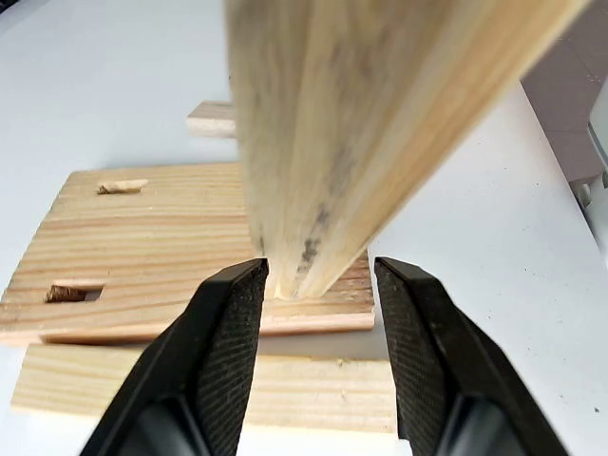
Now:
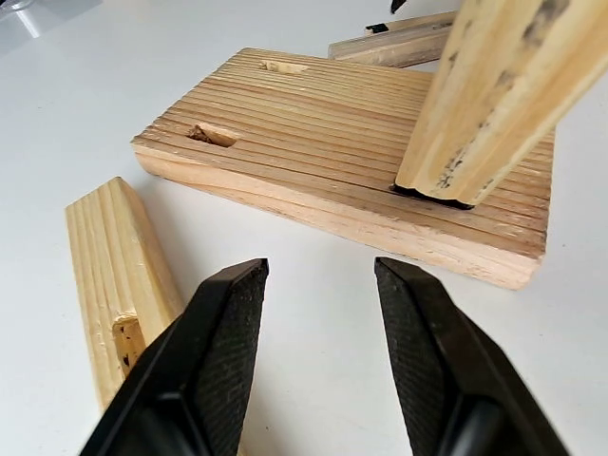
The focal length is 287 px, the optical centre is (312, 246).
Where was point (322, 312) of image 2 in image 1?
hidden
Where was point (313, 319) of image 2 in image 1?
hidden
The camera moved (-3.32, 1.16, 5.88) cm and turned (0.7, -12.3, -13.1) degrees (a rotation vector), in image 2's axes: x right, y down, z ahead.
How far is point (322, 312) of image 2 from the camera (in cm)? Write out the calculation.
In image 1: hidden, so can't triangulate
Depth by eye ≈ 14.0 cm
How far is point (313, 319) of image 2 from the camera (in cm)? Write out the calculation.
In image 1: hidden, so can't triangulate
Depth by eye ≈ 13.9 cm
